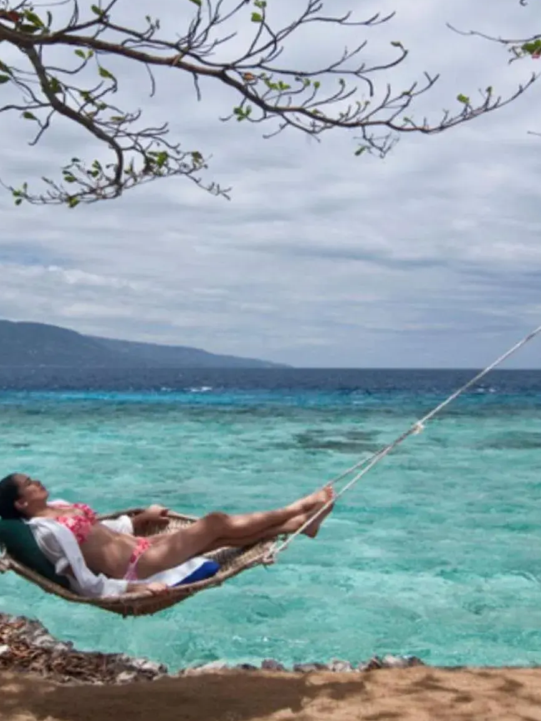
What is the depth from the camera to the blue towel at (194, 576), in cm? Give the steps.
Opposite edges: (174, 587), (210, 560)
Real size across the view: about 20.2 cm
Size in pixels = sqrt((210 - 174)^2 + (587 - 560)^2) = 45 px
Focal length: about 870 px
Distance from the camera = focal length * real size / size in pixels = 870 * 20.2 / 45 = 390.5 cm
